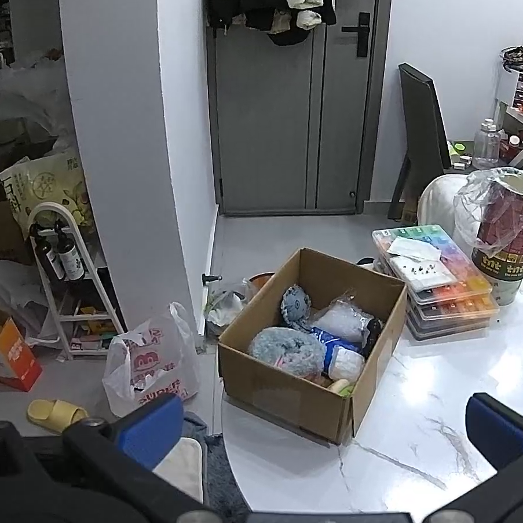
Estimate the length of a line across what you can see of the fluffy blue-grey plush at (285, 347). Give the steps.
True size ≈ 8.0 cm
Edges: (256, 335), (323, 363)
Size in pixels = √((323 - 256)² + (363 - 335)²) = 73 px
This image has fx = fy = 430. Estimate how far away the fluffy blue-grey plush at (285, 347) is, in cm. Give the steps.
Distance from the camera = focal length × true size / size in pixels = 430 × 8.0 / 73 = 47.1 cm
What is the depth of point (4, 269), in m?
1.21
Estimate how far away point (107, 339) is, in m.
1.41
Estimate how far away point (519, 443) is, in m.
0.10
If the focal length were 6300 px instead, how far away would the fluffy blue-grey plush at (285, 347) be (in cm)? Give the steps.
Distance from the camera = focal length × true size / size in pixels = 6300 × 8.0 / 73 = 690.4 cm
